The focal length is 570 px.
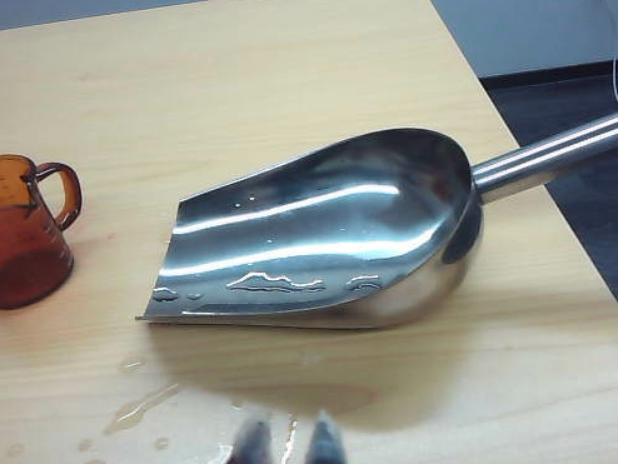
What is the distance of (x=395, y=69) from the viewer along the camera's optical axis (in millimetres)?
470

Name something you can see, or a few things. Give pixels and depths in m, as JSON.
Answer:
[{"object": "steel scoop", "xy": [338, 225], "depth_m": 0.291}]

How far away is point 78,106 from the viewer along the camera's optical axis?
1.642ft

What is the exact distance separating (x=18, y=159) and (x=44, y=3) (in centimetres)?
158.7

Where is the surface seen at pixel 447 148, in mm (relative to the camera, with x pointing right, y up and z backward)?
(65, 39, -262)

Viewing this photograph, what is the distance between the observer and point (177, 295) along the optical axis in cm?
29.0

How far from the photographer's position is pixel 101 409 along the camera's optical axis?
250 mm

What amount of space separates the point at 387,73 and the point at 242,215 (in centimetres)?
23.0

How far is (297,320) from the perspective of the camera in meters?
0.253

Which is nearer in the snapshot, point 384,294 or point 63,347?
point 384,294

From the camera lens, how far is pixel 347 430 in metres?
0.223

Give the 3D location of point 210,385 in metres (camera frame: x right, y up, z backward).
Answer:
(-0.042, -0.066, -0.250)

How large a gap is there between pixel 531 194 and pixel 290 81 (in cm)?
24.1

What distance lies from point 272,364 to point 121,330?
8.1 centimetres

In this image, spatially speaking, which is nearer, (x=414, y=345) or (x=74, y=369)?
(x=414, y=345)

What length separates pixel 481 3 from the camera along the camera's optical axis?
178.5 cm

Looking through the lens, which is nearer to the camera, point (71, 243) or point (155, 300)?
point (155, 300)

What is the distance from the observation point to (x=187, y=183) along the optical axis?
38.1 centimetres
